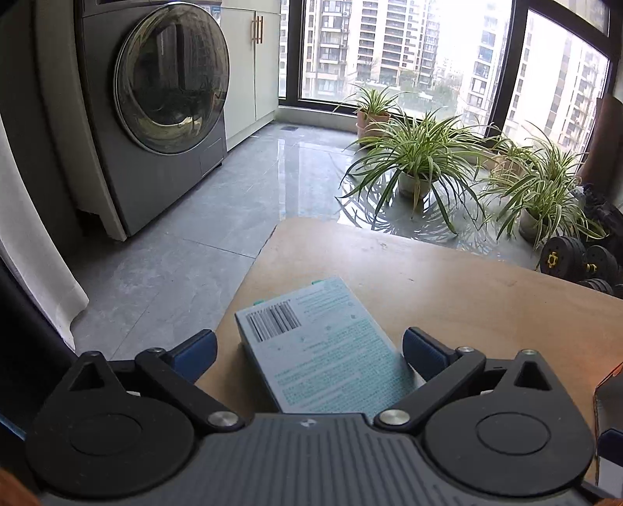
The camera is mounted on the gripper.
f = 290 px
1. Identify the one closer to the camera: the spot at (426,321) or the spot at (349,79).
That's the spot at (426,321).
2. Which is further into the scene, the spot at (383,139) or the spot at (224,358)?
Probably the spot at (383,139).
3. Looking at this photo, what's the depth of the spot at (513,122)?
1239mm, roughly.
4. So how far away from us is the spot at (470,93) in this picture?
The depth is 1248mm.
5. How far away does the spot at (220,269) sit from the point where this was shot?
Maybe 759mm.
